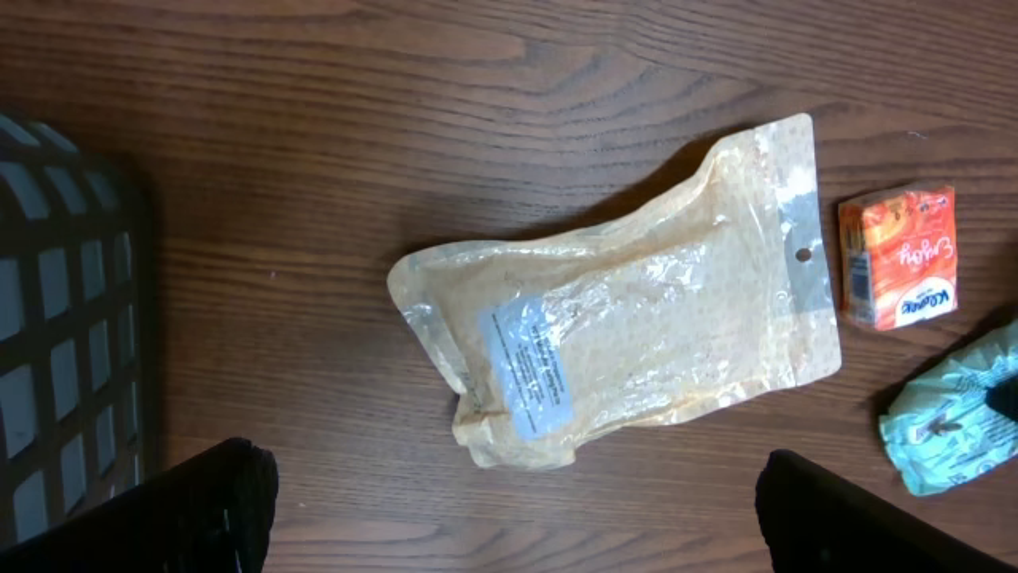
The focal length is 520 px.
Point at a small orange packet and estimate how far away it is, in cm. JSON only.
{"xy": [899, 245], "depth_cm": 28.1}
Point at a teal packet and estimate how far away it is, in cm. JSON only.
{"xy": [948, 438], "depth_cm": 32.1}
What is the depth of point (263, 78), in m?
0.25
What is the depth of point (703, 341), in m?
0.28
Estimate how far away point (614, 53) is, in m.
0.27
